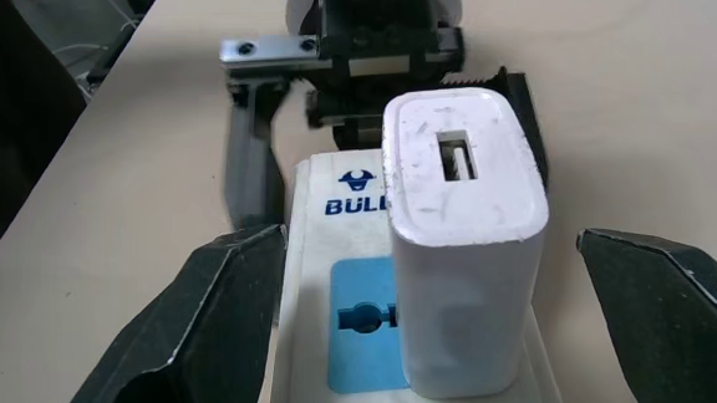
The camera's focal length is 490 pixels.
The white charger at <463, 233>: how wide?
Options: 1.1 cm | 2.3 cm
2.3 cm

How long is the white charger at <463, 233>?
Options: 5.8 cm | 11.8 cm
5.8 cm

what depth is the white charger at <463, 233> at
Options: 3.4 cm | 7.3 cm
7.3 cm

